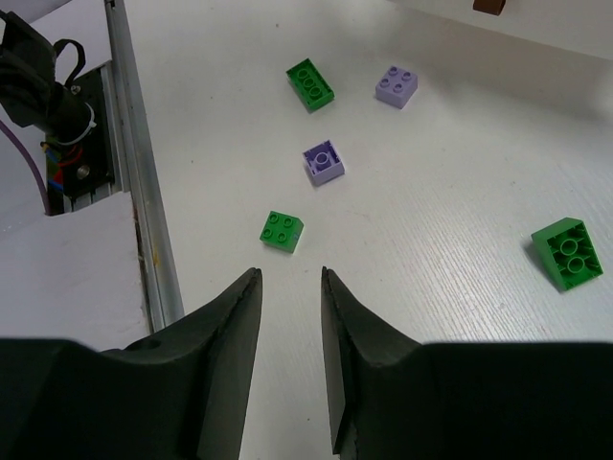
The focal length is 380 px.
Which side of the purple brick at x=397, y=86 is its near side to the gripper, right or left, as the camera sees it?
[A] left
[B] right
A
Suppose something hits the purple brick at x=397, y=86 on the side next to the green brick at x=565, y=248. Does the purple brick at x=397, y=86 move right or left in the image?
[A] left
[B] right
A
